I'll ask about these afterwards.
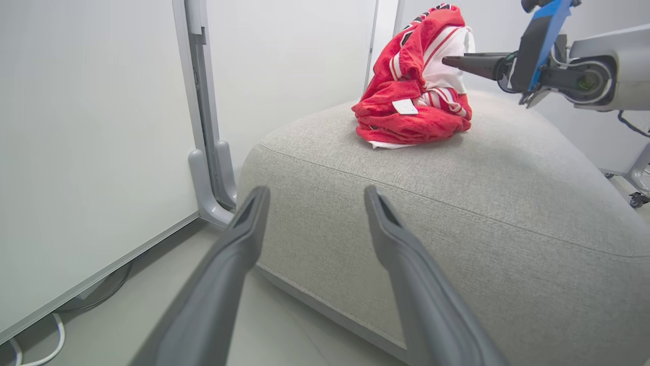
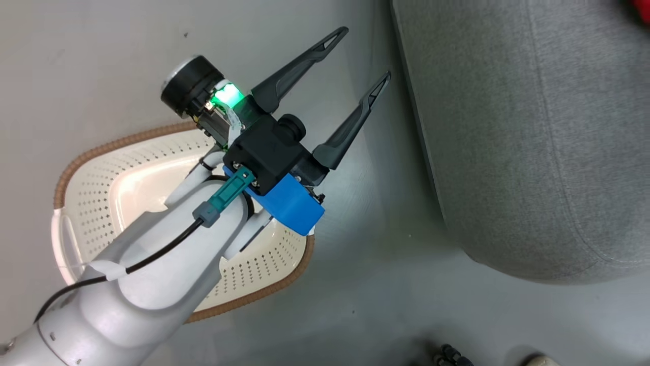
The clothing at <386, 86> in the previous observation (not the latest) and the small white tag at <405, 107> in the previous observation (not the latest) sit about 1.8 inches from each other.
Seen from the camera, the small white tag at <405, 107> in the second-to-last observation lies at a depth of 13.0 inches.
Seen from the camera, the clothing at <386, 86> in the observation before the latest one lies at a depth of 13.9 inches.
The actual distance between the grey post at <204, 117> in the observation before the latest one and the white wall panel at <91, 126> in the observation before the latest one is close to 9.2 inches.
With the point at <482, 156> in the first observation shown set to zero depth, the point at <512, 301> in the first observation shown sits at -3.2 inches.
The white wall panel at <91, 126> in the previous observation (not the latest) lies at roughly 15.6 inches from the camera.
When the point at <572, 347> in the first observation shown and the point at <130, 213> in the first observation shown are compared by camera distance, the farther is the point at <130, 213> in the first observation shown.
